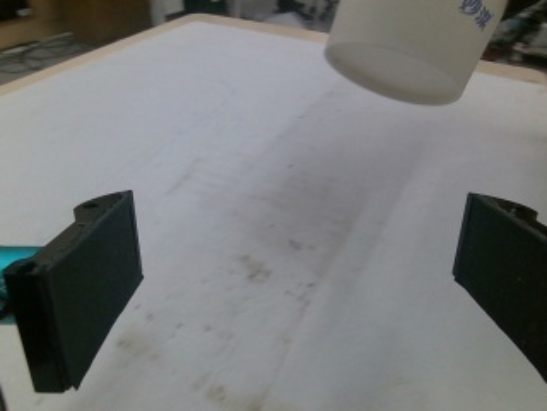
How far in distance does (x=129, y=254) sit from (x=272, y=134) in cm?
25.0

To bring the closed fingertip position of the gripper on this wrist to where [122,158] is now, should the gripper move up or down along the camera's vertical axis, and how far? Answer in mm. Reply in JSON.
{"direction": "up", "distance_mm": 44}

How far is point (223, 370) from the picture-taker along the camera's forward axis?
164 millimetres

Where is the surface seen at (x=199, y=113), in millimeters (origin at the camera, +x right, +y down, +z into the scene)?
(-71, -87, 350)

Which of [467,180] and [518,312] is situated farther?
[467,180]

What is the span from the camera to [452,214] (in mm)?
256

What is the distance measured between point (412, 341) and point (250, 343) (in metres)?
0.079

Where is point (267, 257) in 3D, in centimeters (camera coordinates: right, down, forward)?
(-0.4, 3.0, 21.7)

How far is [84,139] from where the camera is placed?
30.6cm

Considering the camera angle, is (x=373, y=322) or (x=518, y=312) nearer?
(x=518, y=312)

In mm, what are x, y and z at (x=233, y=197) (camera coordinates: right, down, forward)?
(-28, -5, 257)

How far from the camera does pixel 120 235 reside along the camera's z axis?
87 mm

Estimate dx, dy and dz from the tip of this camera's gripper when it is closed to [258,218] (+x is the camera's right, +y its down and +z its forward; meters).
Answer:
(-0.016, 0.001, 0.129)

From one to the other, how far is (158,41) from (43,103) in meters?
0.213

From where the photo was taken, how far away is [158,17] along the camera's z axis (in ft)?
6.857

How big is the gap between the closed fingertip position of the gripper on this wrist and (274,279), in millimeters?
97

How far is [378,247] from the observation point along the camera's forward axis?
0.748 feet

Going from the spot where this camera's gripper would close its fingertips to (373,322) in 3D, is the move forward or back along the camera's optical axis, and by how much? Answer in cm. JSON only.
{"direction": "forward", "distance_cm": 7.4}

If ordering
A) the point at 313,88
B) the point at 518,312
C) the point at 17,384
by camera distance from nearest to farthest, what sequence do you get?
the point at 518,312, the point at 17,384, the point at 313,88

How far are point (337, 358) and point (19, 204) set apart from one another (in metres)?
0.222

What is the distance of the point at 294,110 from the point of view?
0.364 meters

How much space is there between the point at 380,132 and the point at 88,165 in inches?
9.81

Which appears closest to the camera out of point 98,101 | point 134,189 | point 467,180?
point 134,189

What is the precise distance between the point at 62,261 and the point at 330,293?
15.6 centimetres

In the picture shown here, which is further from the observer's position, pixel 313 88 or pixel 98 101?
pixel 313 88

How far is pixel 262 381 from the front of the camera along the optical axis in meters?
0.162

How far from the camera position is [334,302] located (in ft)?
0.642
